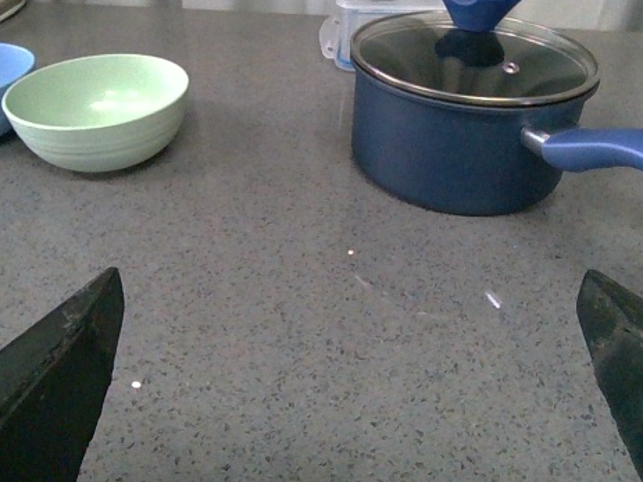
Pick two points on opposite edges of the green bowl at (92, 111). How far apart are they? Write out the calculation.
Actual size ≈ 12.6 cm
Opposite edges: (4, 113), (184, 113)
Apparent size = 184 − 4 = 180 px
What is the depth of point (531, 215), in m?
0.38
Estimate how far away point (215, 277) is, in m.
0.33
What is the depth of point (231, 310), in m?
0.30
